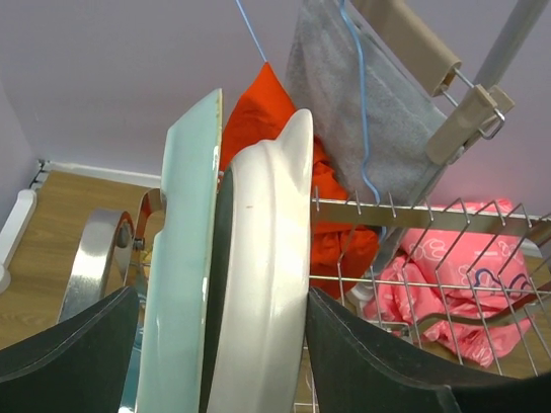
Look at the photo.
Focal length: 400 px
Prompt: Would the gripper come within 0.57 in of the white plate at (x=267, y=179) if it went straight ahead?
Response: nope

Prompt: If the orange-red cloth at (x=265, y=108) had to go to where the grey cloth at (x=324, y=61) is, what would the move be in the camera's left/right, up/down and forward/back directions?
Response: right 2.2 in / up 1.3 in / back 1.8 in

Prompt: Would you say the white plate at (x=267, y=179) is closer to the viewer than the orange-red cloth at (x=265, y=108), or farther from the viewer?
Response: closer

